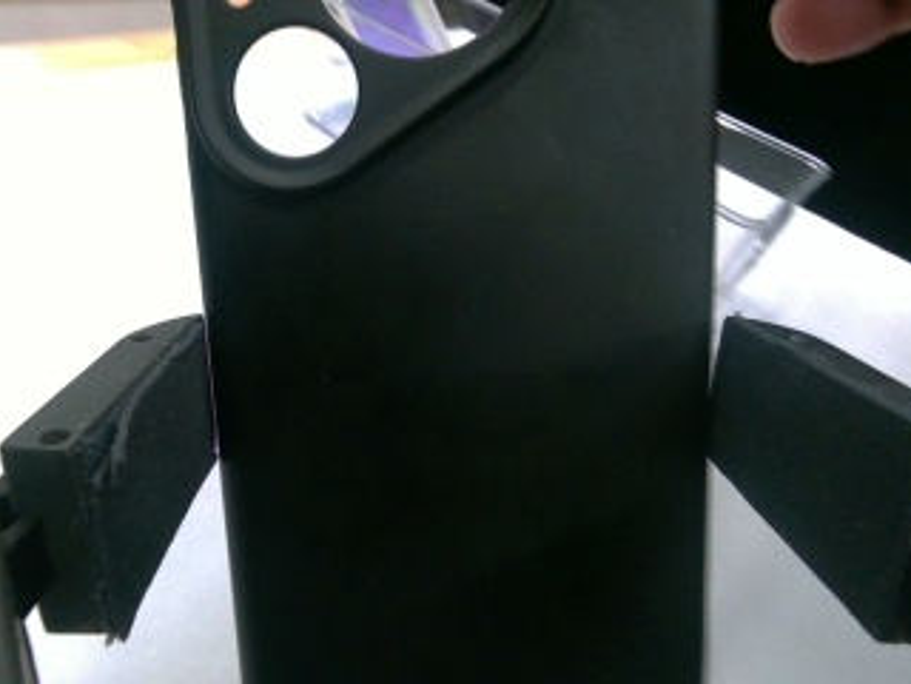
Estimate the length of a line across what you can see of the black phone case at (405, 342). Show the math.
Actual span ≈ 7.1 cm
Opposite edges: (212, 342), (707, 342)
Apparent span = 707 − 212 = 495 px
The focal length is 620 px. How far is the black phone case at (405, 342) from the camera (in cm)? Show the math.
Distance from the camera = focal length × actual span ÷ apparent span = 620 × 7.1 ÷ 495 = 8.9 cm
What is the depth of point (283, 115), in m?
0.37
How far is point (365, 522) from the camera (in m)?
0.09
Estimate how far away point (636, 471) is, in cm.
8.8
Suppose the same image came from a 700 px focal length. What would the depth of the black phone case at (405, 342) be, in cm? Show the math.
Distance from the camera = focal length × actual span ÷ apparent span = 700 × 7.1 ÷ 495 = 10.0 cm
